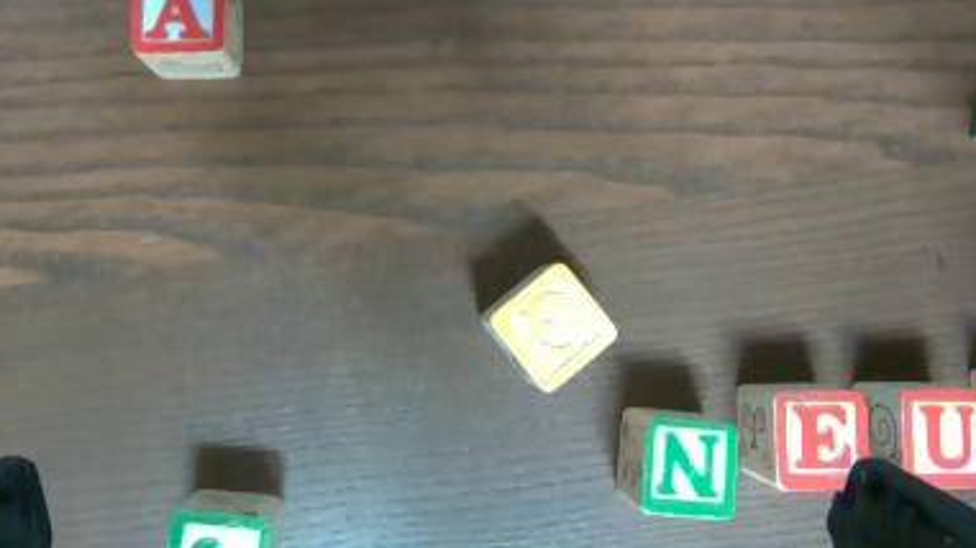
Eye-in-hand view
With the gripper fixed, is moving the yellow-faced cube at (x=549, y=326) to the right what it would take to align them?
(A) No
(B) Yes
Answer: A
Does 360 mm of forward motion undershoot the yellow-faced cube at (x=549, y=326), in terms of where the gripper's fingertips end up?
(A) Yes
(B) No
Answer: B
